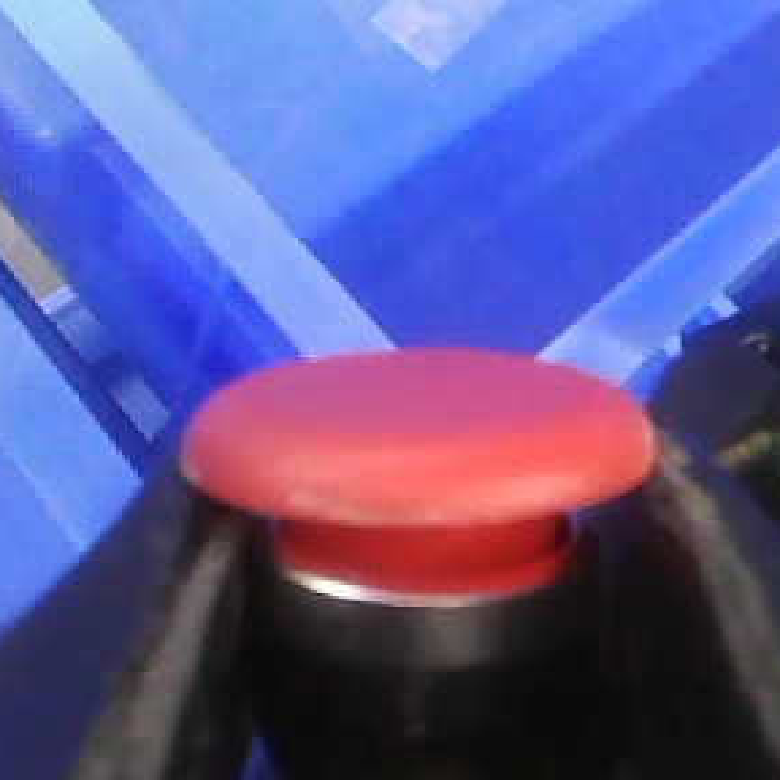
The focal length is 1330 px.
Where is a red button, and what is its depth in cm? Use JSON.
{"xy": [410, 469], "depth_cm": 8.3}
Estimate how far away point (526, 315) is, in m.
0.46
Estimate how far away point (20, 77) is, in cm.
27.5
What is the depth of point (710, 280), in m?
0.28
